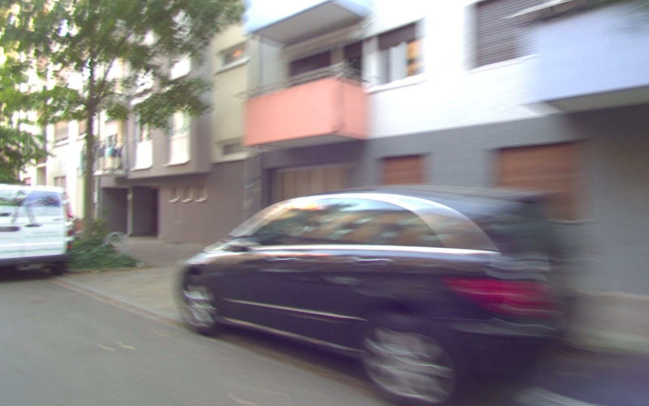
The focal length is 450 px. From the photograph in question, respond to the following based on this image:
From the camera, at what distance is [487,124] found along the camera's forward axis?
799 centimetres

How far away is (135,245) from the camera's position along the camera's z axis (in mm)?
15457

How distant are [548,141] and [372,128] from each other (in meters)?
3.74

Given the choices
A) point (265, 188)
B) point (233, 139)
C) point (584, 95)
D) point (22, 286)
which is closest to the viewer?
point (584, 95)

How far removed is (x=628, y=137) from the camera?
646 centimetres

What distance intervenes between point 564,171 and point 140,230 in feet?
54.7

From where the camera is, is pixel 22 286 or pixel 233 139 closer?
pixel 22 286

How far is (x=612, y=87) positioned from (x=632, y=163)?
1467mm

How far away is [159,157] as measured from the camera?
15708 millimetres

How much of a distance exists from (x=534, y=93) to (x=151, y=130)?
1348cm

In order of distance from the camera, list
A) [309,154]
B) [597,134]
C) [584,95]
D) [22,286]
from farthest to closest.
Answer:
[309,154], [22,286], [597,134], [584,95]

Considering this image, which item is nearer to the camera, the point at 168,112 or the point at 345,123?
the point at 345,123

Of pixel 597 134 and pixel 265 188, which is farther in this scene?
pixel 265 188

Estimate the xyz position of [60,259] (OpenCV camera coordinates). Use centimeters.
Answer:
(-537, 111, 949)

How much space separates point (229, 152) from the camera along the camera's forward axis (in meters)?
14.0

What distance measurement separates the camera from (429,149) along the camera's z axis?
8.81 m

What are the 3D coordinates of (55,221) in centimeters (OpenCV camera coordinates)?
(-546, 36, 945)

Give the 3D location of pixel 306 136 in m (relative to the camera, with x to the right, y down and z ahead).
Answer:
(-0.38, -1.38, 9.57)

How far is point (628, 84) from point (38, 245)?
10.5 meters

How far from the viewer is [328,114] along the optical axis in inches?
358

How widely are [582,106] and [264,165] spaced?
26.7 ft

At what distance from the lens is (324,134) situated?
919 cm

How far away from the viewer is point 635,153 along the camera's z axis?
6.37 m
